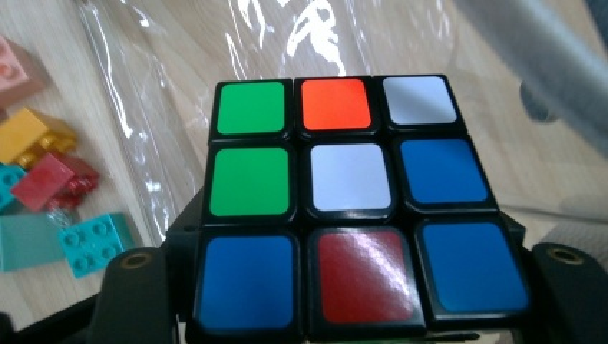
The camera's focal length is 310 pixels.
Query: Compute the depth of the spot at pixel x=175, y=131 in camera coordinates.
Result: 0.225 m
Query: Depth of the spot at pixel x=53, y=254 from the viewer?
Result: 0.202 m
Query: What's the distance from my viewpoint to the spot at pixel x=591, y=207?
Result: 0.285 m
